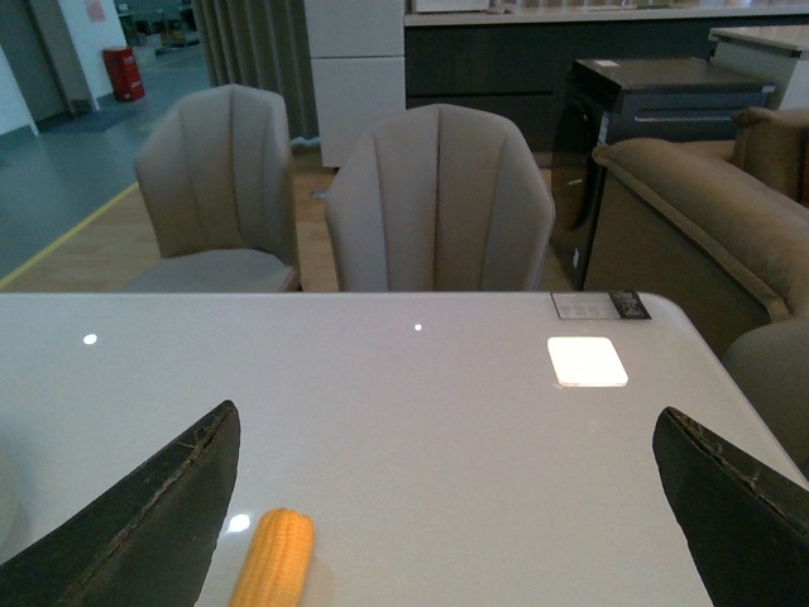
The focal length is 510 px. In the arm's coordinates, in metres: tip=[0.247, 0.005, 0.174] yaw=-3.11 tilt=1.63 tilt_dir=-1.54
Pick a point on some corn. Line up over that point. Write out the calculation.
Corn: pixel (272, 559)
Spot straight below the gripper: below the image
Gap right in the image ~ -0.119 m
Gap up in the image ~ 0.172 m
Image right, in the arm's axes = (cos(yaw), sin(yaw)) = (cos(-3.11), sin(-3.11)) = (-1.000, -0.032)
Image up, in the arm's axes = (-sin(yaw), cos(yaw)) = (0.032, -1.000)
Move = gap right * image right + gap up * image up = -0.119 * (-1.000, -0.032) + 0.172 * (0.032, -1.000) = (0.125, -0.168) m
Goal = tip + move = (0.247, 0.005) + (0.125, -0.168) = (0.372, -0.163) m
Length of the move = sqrt(0.125**2 + (-0.168)**2) = 0.209 m
Already lined up (within 0.02 m)? 0.209 >= 0.02, so no
